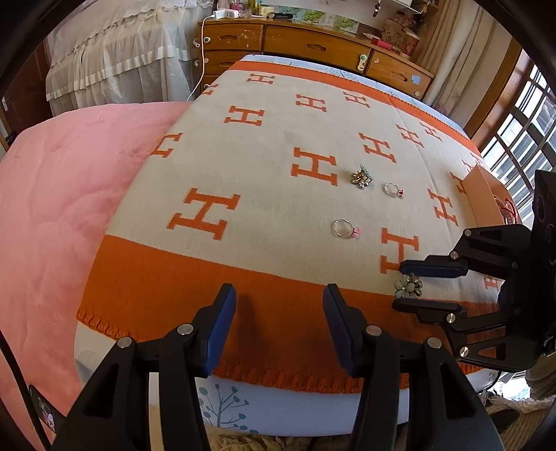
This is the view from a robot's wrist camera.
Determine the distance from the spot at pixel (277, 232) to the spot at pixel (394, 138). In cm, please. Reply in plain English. From the spot at pixel (277, 232) to the spot at pixel (394, 138) it is 24.6 cm.
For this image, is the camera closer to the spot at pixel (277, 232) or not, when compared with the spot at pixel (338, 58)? yes
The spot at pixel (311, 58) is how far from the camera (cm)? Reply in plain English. The spot at pixel (311, 58) has a depth from the camera of 73.1 cm.
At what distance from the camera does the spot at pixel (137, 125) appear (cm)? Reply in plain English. As far as I can tell, the spot at pixel (137, 125) is 41.0 cm from the camera.
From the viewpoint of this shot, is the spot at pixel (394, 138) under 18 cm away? no
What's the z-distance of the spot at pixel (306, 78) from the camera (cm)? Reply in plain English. The spot at pixel (306, 78) appears at a camera distance of 32.8 cm.
